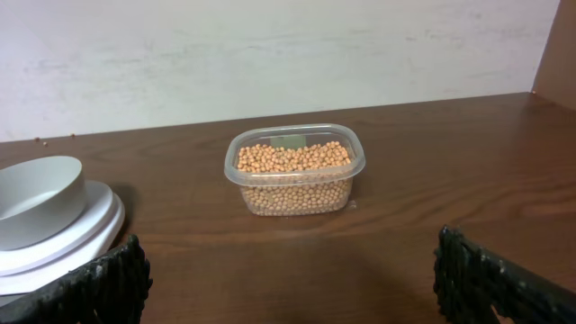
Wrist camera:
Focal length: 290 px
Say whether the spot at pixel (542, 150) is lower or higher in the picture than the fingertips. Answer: The spot at pixel (542, 150) is higher in the picture.
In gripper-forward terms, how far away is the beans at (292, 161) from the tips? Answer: Close to 26.2 centimetres.
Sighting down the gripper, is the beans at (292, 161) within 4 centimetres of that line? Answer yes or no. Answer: no
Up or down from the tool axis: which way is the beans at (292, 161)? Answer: Move down.
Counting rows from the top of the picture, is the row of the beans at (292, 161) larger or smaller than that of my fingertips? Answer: The row number is smaller for the beans at (292, 161).
